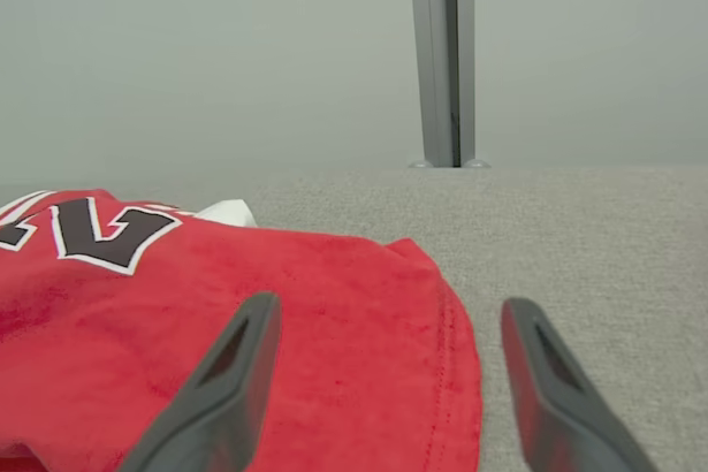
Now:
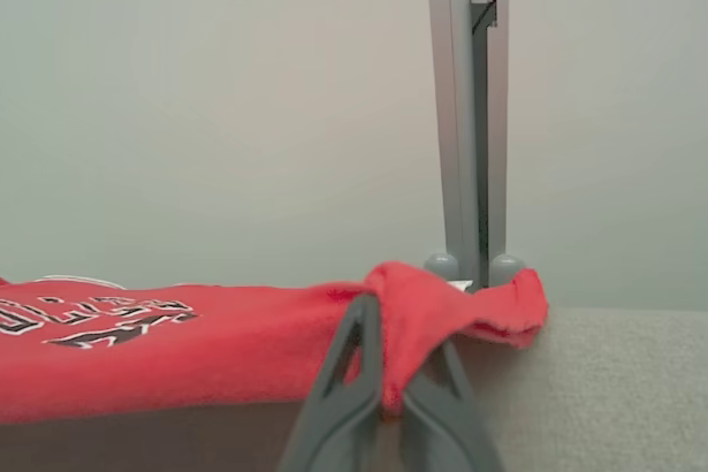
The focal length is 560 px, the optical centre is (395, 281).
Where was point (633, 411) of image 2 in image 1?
[554, 204]
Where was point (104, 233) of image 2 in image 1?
[118, 155]
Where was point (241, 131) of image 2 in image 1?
[244, 55]
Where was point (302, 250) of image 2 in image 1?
[298, 164]
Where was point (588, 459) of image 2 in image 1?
[520, 225]
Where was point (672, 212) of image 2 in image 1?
[614, 119]
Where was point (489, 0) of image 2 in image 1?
out of view
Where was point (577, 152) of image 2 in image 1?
[534, 67]
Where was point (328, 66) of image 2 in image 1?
out of view
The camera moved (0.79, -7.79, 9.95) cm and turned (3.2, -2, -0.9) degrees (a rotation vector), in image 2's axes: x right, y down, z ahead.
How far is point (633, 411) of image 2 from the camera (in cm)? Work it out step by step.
Match in image 1: (554, 204)
Lens distortion: small
Without the rotation = (554, 204) rotated by (-3.2, 2, 0.9) degrees = (575, 238)
Parallax in y = 238 - 411 = -173 px
Pixels from centre = 238 - 281 = -43 px
Depth = (focal length · move down - pixels from centre · move ahead) / parallax = (560 · (-7.79) - (-43) · 9.95) / (-173) = (-4362.4 - (-427.85)) / (-173) = -3934.55 / (-173) = 22.7 cm
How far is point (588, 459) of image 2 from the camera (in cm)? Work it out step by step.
Match in image 1: (520, 225)
Lens distortion: small
Without the rotation = (520, 225) rotated by (-3.2, 2, 0.9) degrees = (541, 258)
Parallax in y = 258 - 459 = -201 px
Pixels from centre = 258 - 281 = -23 px
Depth = (focal length · move down - pixels from centre · move ahead) / parallax = (560 · (-7.79) - (-23) · 9.95) / (-201) = (-4362.4 - (-228.85)) / (-201) = -4133.55 / (-201) = 20.6 cm
